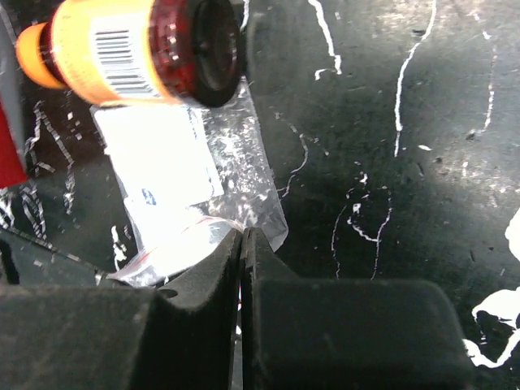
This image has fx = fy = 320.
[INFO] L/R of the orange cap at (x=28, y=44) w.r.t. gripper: left
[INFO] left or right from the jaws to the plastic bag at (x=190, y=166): left
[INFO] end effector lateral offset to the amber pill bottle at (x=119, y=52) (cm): left by 4.0
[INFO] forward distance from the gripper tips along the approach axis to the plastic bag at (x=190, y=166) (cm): 3.6
